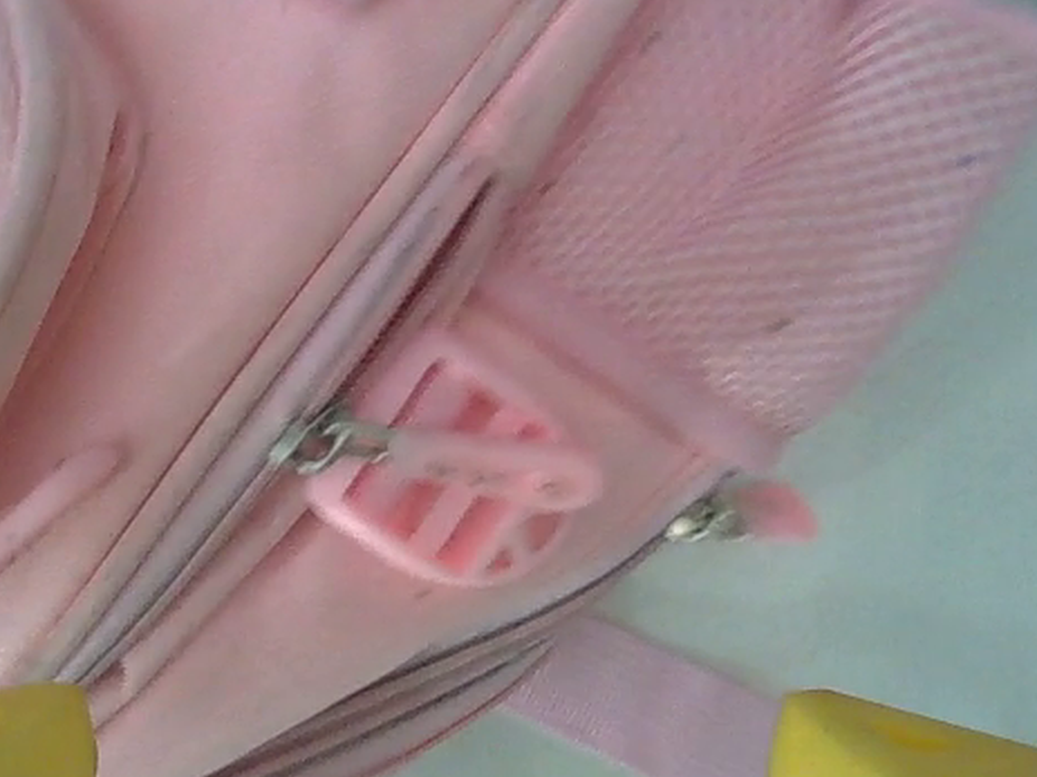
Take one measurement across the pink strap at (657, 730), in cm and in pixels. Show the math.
Actual size ≈ 2.6 cm
Endpoints: (637, 771), (692, 661)
Apparent size = √((692 − 637)² + (771 − 661)²) = 123 px
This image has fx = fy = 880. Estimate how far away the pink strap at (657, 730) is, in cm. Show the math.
Distance from the camera = focal length × actual size ÷ apparent size = 880 × 2.6 ÷ 123 = 18.6 cm
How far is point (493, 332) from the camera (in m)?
0.132
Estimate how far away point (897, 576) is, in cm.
18.2
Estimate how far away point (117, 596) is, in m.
0.123
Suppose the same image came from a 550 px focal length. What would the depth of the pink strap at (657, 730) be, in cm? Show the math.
Distance from the camera = focal length × actual size ÷ apparent size = 550 × 2.6 ÷ 123 = 11.6 cm
